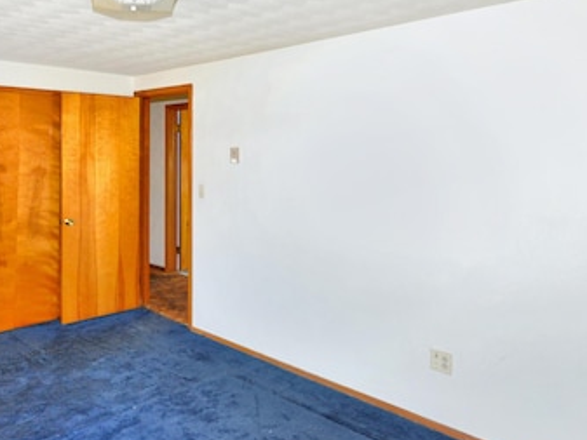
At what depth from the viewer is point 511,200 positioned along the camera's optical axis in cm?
275

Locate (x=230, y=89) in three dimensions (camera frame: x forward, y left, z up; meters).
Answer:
(3.98, 0.51, 1.05)

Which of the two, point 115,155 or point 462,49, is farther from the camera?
point 115,155

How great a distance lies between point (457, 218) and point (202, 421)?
1827 millimetres

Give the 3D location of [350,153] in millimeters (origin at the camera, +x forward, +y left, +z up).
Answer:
(3305, -346, 429)

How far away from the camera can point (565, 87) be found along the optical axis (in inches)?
100

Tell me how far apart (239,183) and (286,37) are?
123 cm

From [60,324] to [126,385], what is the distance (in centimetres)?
148

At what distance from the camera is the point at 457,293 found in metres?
2.94

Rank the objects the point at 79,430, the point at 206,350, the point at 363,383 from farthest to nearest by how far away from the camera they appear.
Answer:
the point at 206,350, the point at 363,383, the point at 79,430

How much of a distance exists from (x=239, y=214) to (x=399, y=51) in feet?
5.69

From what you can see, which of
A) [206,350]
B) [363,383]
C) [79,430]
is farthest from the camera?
[206,350]

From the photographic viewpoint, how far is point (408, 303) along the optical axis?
3.13 metres

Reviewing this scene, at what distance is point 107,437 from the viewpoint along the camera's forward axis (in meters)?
2.70

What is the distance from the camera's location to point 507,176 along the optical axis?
9.03 feet

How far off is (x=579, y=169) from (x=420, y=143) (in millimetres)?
773

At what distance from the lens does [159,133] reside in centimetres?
637

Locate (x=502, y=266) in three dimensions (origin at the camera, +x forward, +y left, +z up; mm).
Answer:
(2797, -1045, -231)

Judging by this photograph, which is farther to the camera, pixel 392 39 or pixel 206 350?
pixel 206 350

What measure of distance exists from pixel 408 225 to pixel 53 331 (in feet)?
10.2

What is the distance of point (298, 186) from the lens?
3.61m

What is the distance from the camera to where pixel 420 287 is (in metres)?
3.08

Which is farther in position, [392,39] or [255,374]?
[255,374]
